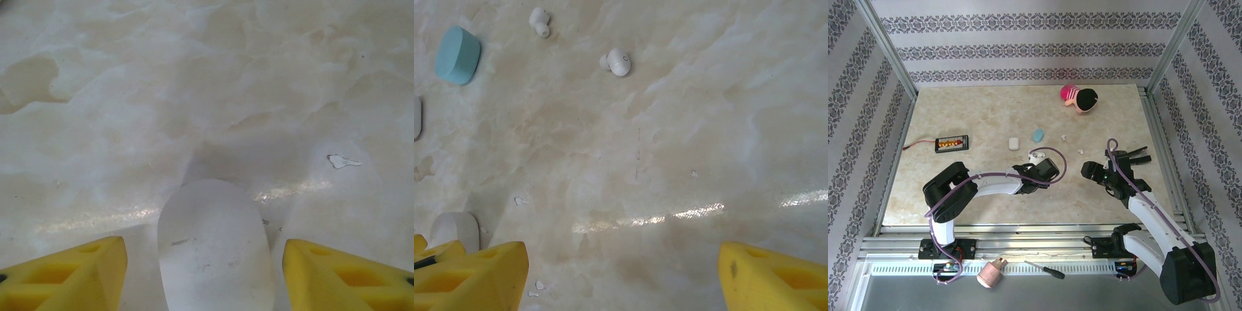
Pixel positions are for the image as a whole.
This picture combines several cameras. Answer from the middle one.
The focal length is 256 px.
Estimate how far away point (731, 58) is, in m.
0.17
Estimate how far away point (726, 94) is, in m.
0.17
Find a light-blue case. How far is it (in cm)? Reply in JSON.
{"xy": [457, 55], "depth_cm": 25.9}
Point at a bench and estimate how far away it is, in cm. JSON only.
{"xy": [691, 136], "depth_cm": 17.0}
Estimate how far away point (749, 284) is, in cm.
7.2
